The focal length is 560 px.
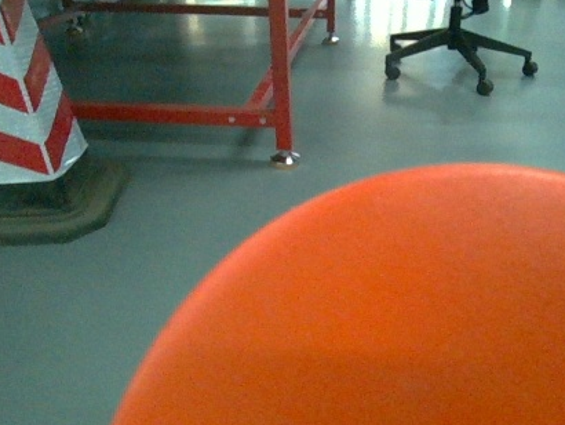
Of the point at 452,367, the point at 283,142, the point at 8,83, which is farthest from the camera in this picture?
the point at 283,142

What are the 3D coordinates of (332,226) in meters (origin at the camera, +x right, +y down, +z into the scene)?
(0.009, 0.003, 0.098)

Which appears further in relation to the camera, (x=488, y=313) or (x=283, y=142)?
(x=283, y=142)

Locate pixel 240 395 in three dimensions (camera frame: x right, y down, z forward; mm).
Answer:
(-6, 26, 80)

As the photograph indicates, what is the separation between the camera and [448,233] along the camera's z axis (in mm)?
94

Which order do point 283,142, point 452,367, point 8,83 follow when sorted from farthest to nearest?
point 283,142 → point 8,83 → point 452,367

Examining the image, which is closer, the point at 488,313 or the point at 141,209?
the point at 488,313

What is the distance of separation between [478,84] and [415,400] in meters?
2.077

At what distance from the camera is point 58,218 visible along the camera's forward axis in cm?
124.3

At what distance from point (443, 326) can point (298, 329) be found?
2.2cm

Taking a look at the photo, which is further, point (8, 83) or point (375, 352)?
point (8, 83)

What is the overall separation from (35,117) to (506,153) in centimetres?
118.2

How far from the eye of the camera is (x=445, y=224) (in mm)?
96

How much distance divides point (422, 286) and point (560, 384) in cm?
2.5

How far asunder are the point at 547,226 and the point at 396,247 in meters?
0.027

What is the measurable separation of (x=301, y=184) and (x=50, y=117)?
57.1cm

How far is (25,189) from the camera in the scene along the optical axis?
4.081ft

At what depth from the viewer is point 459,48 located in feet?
6.889

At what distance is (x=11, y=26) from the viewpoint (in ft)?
3.768

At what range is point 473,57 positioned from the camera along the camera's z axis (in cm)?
201.2

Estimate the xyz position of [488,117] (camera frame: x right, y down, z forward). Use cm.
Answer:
(67.7, -31.4, 177.8)

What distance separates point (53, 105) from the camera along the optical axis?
1258 mm

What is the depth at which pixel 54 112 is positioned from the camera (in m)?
1.262
